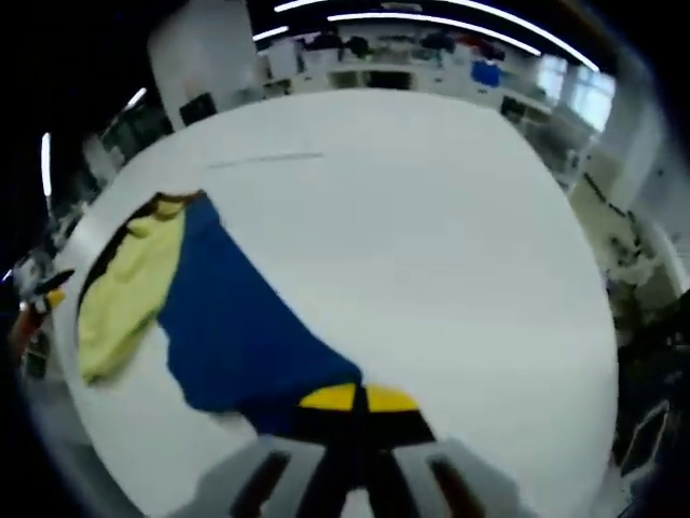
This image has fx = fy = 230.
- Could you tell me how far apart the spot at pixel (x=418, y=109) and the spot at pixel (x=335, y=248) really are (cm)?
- about 47.5 centimetres
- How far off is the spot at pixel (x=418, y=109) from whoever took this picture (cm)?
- about 42.5 centimetres
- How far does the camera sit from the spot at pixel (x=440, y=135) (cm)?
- about 33.4 centimetres
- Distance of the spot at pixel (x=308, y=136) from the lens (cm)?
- about 35.7 centimetres
